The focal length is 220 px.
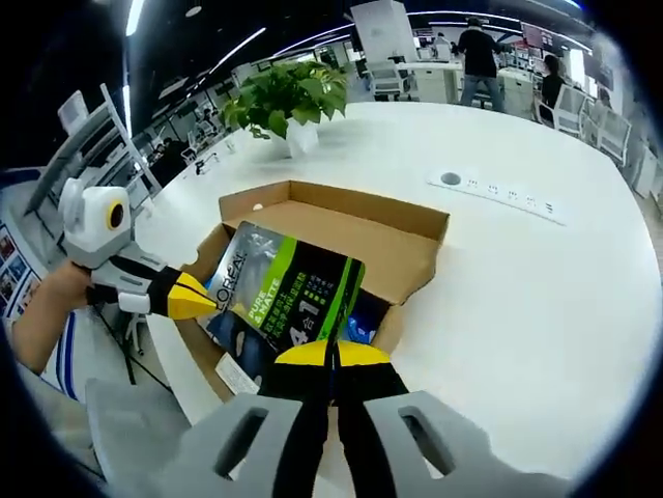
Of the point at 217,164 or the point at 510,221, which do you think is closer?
the point at 510,221

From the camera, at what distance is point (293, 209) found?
1.226 ft

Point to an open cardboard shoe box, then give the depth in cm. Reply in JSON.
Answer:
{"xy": [342, 233], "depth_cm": 28.6}

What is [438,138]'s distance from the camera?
480mm

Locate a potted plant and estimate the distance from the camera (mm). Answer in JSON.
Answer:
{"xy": [285, 99], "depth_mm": 461}

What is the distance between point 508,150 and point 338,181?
44.5 centimetres

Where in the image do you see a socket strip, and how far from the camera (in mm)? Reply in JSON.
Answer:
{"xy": [508, 197], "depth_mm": 290}

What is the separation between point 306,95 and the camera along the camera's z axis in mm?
474

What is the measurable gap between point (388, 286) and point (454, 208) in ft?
0.746

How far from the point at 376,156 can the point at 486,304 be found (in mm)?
411

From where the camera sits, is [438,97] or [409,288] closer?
[409,288]

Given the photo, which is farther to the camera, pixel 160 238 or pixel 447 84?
pixel 447 84

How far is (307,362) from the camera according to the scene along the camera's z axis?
81 millimetres

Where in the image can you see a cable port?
[451,178]

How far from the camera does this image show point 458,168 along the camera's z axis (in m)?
0.377

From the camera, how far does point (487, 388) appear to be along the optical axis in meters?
0.145

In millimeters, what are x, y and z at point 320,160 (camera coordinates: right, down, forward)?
(-31, -229, 559)

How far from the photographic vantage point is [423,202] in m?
0.344

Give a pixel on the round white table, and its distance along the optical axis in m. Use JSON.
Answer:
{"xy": [518, 270], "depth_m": 0.211}

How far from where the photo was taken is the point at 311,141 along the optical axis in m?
0.619

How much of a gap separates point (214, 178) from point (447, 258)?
866 millimetres

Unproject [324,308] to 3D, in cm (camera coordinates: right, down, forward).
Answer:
(-0.5, 4.2, 13.9)
